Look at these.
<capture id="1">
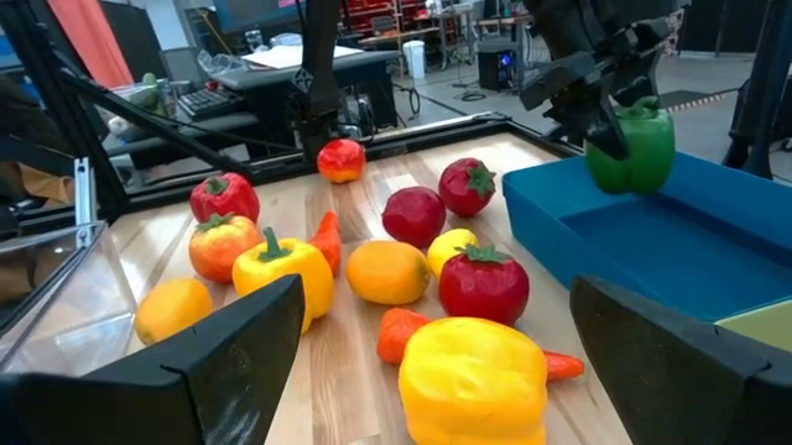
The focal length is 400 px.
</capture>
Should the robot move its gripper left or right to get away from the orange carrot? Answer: left
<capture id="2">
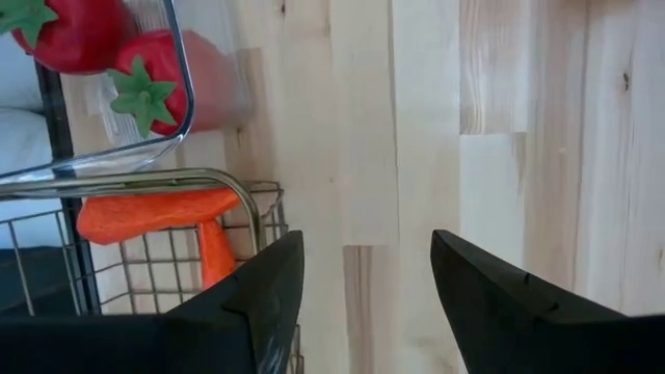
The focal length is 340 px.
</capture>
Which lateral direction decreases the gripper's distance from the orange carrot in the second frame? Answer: left
